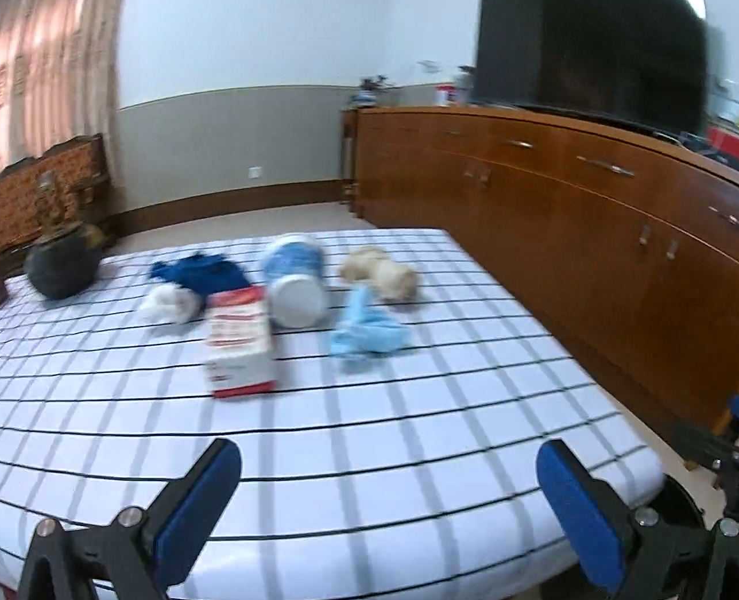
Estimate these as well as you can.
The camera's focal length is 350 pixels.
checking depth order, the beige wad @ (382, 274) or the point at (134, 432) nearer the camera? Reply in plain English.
It's the point at (134, 432).

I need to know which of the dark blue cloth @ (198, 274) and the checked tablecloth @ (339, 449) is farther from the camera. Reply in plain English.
The dark blue cloth is the more distant one.

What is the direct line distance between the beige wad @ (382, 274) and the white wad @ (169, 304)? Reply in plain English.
My estimate is 215 millimeters.

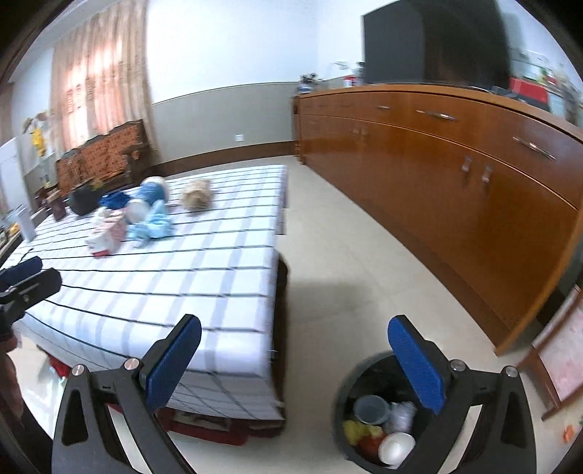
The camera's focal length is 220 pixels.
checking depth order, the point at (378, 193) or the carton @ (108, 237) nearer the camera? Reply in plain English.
It's the carton @ (108, 237).

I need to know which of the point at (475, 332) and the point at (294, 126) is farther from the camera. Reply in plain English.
The point at (294, 126) is the more distant one.

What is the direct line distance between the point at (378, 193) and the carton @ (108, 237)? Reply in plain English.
My estimate is 1192 millimeters.

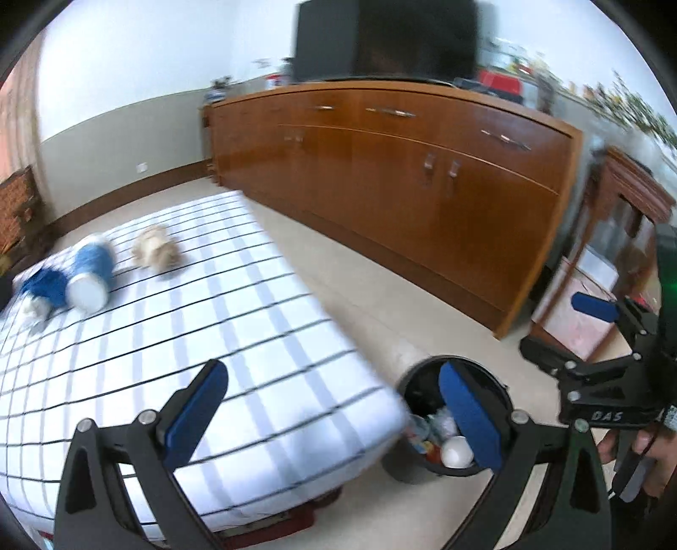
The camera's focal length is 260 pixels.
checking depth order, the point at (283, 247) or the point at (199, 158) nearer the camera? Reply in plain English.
It's the point at (283, 247).

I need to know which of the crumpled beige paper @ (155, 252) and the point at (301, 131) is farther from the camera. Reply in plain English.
The point at (301, 131) is the more distant one.

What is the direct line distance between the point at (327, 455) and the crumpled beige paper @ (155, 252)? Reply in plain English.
My estimate is 269 millimeters.

